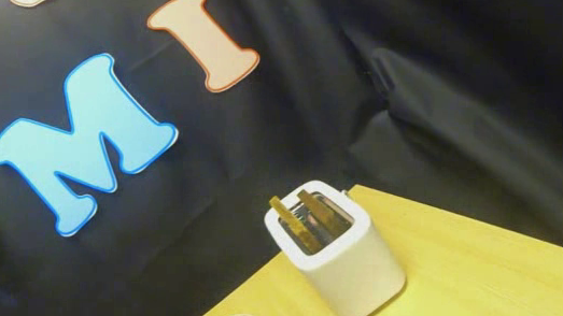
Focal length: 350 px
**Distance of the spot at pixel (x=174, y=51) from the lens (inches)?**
roughly 29.3 in

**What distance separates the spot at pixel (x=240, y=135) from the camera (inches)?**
roughly 31.5 in

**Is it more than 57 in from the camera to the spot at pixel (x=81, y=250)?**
nope

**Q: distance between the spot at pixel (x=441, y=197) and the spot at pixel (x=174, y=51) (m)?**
roughly 0.805 m

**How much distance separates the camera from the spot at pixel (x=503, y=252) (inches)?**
roughly 15.5 in

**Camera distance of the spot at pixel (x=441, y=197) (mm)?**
roughly 880 mm

